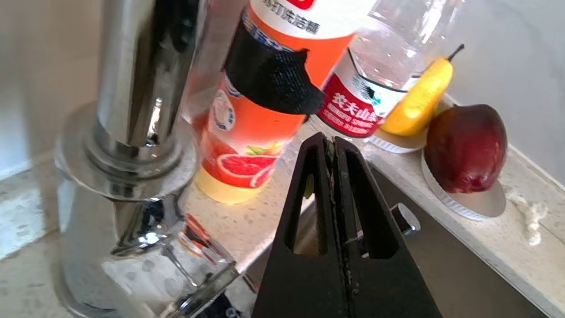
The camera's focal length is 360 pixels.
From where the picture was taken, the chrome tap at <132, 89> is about 4 inches away.
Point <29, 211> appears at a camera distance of 7 inches.
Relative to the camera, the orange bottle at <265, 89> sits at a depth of 7 inches.
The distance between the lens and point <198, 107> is 9 inches.
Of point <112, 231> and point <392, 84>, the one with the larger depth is point <392, 84>.
